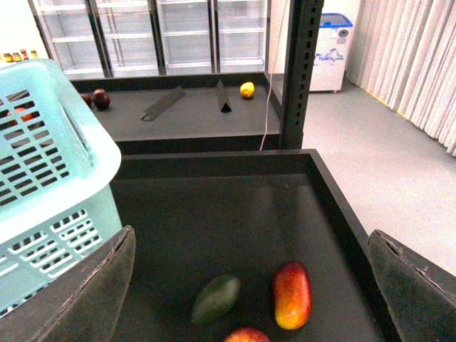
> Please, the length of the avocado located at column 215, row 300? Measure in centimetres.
9.9 centimetres
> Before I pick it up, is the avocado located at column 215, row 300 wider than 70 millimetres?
no
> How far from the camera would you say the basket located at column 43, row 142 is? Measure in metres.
0.432 metres
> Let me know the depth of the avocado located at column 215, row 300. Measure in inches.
18.1 inches
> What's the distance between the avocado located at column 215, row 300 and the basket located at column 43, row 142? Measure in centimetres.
36.7 centimetres
